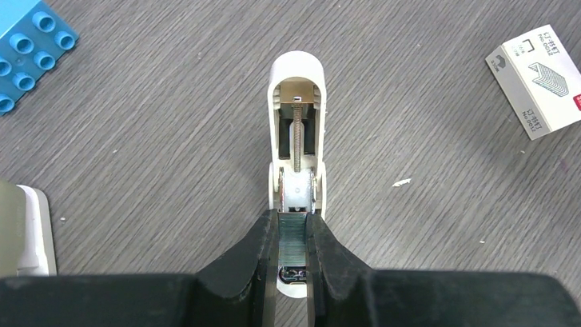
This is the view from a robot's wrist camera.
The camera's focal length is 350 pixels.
the small staple box at column 551, row 97 length: 5.3 cm.
camera depth of the small staple box at column 551, row 97: 17.8 cm.
